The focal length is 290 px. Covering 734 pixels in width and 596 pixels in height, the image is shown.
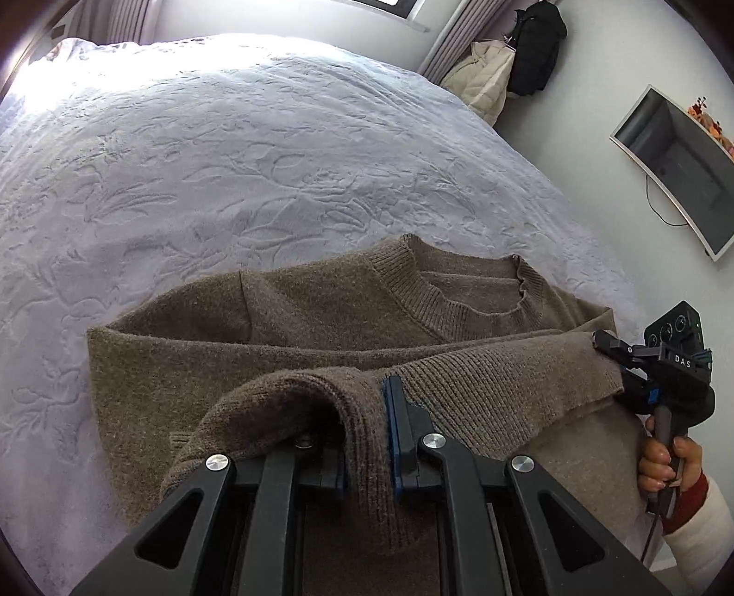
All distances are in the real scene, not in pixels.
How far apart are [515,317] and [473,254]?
6.6cm

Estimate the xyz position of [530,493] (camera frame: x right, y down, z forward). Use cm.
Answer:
(4.1, 4.8, 5.0)

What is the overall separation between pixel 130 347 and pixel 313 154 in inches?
8.59

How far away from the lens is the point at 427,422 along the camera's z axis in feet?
0.291

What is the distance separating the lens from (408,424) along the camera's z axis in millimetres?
85

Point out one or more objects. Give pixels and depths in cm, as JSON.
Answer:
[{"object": "bedspread", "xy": [228, 158], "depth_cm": 20.2}, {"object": "sweater", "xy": [321, 320], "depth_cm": 14.0}]

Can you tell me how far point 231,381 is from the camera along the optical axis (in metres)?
0.105

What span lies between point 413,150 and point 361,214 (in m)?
0.158

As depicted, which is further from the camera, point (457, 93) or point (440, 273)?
point (457, 93)

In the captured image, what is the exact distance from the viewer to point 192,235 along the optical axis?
0.495 feet

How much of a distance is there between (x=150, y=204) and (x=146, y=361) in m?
0.124

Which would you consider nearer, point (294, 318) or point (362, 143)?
point (294, 318)

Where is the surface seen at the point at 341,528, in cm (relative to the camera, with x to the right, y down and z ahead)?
(-0.9, 7.6, 7.1)

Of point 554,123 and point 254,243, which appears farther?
point 554,123

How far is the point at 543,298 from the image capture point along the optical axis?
23.3cm

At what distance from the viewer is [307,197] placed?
0.201 meters

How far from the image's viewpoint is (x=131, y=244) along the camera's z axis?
0.130 meters

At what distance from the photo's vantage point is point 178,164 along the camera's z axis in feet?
0.589
